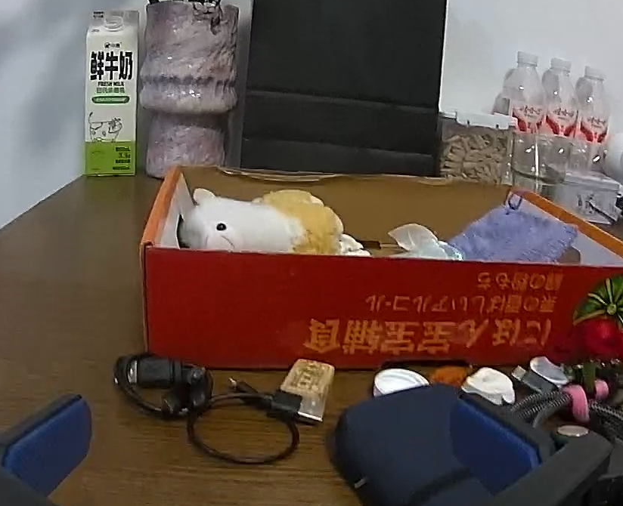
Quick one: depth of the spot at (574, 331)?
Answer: 13 inches
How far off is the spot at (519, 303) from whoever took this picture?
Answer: 13 inches
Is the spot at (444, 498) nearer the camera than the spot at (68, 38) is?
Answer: yes
